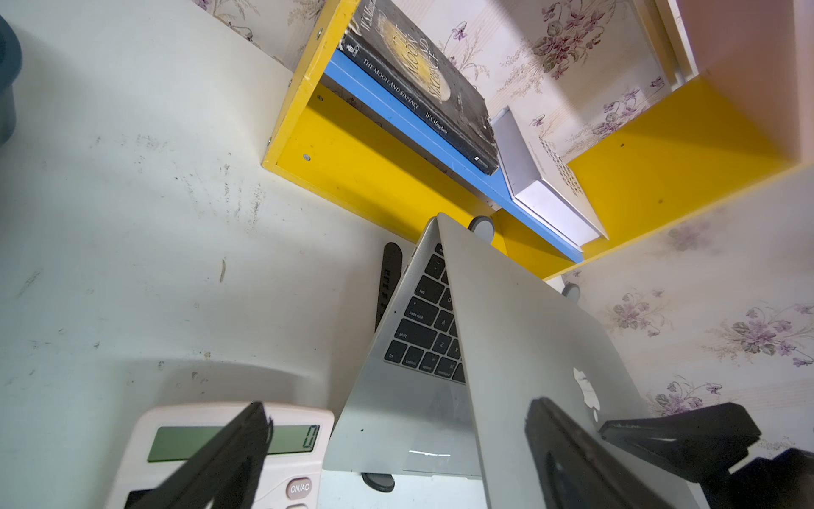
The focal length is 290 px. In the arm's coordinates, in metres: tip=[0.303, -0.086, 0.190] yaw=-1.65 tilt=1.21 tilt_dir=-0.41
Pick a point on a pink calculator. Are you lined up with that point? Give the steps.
Pink calculator: at (177, 442)
Going straight down, the gripper lands at: (239, 443)
Error right in the image ≈ -0.043 m
Error up in the image ≈ -0.001 m
Image right, in the arm's axes = (cos(yaw), sin(yaw)) = (cos(-1.65), sin(-1.65)) = (-0.079, -0.997)
Image up, in the arm's axes = (-sin(yaw), cos(yaw)) = (0.997, -0.079)
Move = error right * image right + error up * image up = -0.043 * (-0.079, -0.997) + (-0.001) * (0.997, -0.079) = (0.002, 0.043) m
New position = tip + move = (0.303, -0.086) + (0.002, 0.043) = (0.305, -0.043) m
Length of the move = sqrt(0.002^2 + 0.043^2) = 0.043 m
Lined up (within 0.02 m)? 0.043 >= 0.02, so no
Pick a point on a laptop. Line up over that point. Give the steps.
Laptop: at (422, 308)
Going straight down, the gripper lands at: (239, 443)
Error right in the image ≈ 0.076 m
Error up in the image ≈ 0.080 m
Image right, in the arm's axes = (cos(yaw), sin(yaw)) = (cos(-1.65), sin(-1.65)) = (-0.079, -0.997)
Image up, in the arm's axes = (-sin(yaw), cos(yaw)) = (0.997, -0.079)
Move = error right * image right + error up * image up = 0.076 * (-0.079, -0.997) + 0.080 * (0.997, -0.079) = (0.074, -0.082) m
New position = tip + move = (0.303, -0.086) + (0.074, -0.082) = (0.377, -0.168) m
Length of the move = sqrt(0.074^2 + (-0.082)^2) = 0.110 m
Lined up to begin with (within 0.02 m)? 0.110 >= 0.02, so no
